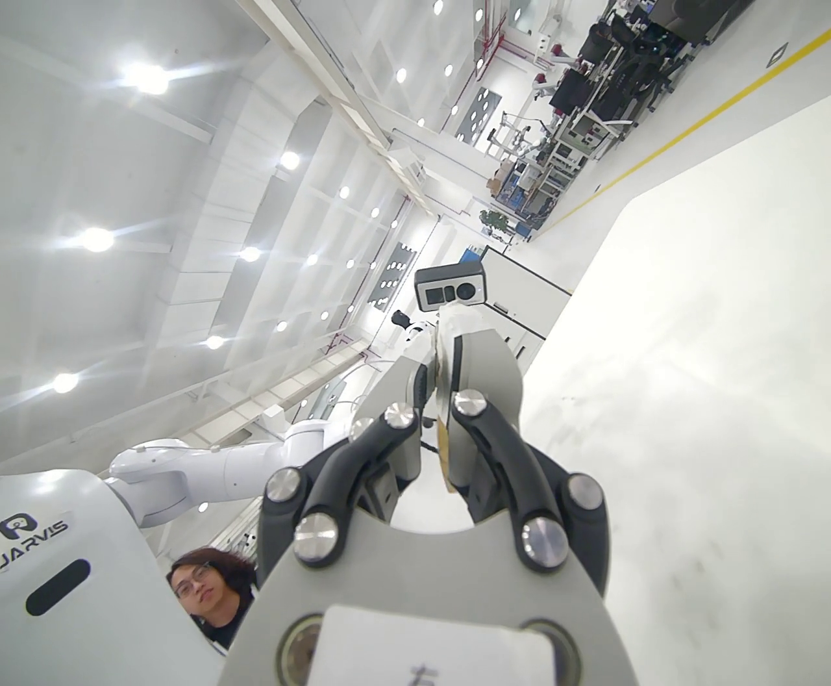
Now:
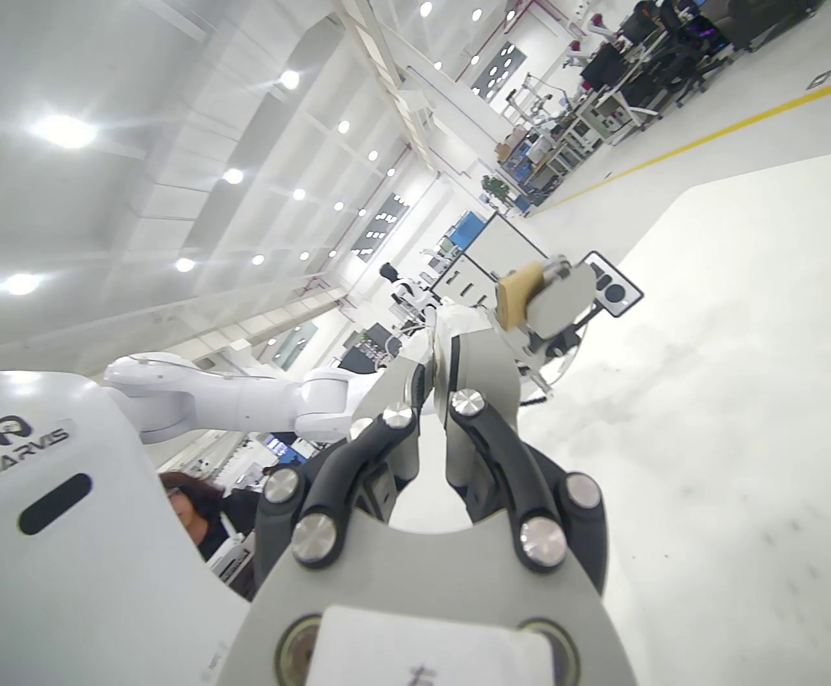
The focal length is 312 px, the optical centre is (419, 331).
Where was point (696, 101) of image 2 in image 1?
[667, 102]
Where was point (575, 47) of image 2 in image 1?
[541, 79]
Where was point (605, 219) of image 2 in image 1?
[606, 229]
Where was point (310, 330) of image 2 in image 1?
[339, 386]
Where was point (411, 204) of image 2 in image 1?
[418, 249]
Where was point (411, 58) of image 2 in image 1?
[395, 121]
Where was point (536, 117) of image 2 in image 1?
[519, 149]
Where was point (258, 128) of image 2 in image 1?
[266, 209]
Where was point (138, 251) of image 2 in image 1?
[171, 335]
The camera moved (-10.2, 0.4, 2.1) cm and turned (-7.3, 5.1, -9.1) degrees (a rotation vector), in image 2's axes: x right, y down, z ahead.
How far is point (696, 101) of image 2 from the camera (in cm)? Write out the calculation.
In image 1: (667, 102)
Lens distortion: too large to triangulate
Depth by eye ≈ 321.7 cm
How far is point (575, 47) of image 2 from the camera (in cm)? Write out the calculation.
In image 1: (541, 79)
Lens distortion: too large to triangulate
Depth by eye ≈ 508.4 cm
